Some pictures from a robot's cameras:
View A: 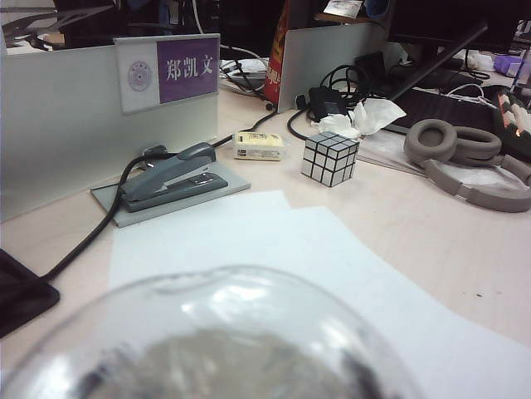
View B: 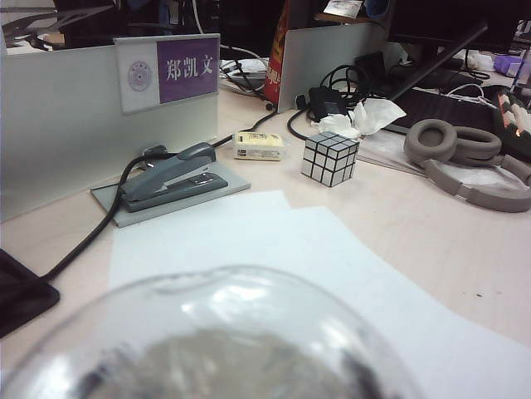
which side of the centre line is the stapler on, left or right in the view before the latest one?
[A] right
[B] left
B
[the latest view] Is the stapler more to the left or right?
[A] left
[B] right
A
